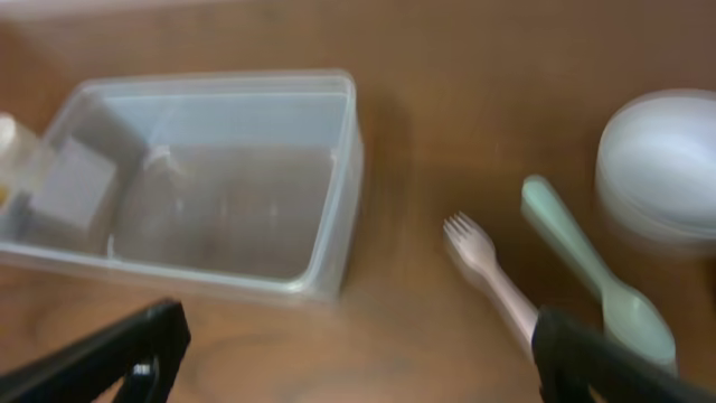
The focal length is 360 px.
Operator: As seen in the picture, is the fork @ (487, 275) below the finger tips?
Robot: no
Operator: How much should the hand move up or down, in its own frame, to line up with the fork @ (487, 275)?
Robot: down: 11.0 centimetres
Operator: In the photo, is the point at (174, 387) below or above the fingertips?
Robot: below
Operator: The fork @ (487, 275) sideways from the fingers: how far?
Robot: right: 10.9 centimetres
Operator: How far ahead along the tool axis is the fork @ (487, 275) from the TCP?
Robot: 17.6 centimetres
